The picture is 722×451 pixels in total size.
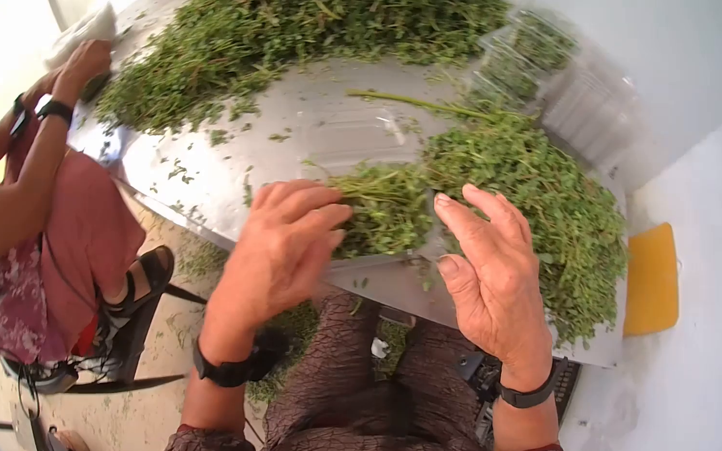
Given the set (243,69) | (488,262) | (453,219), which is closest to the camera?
(488,262)

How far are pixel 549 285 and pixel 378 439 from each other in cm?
26.5

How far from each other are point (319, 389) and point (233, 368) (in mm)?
212

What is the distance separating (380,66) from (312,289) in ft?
1.19

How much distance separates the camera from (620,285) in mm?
299

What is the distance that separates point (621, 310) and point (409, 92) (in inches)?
17.99

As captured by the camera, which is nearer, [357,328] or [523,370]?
[523,370]

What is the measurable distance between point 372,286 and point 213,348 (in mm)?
167

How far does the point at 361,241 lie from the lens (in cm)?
27.1

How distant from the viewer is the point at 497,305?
7.31 inches

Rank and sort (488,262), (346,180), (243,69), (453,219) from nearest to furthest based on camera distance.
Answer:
(488,262), (453,219), (346,180), (243,69)

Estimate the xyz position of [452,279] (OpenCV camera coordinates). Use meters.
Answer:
(0.063, 0.038, 0.196)

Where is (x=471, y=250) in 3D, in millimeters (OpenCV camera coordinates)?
(77, 18, 198)

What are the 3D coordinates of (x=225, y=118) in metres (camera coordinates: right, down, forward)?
(-0.188, -0.144, 0.357)

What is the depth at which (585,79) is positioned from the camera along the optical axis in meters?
0.26

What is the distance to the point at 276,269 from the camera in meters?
0.21

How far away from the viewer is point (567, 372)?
2.315ft

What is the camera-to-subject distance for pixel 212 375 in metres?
0.22

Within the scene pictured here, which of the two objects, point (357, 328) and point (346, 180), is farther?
point (357, 328)

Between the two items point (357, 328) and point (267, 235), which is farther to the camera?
point (357, 328)

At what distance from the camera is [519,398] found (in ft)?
0.67

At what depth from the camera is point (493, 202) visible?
0.23m

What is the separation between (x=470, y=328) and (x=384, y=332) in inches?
31.61
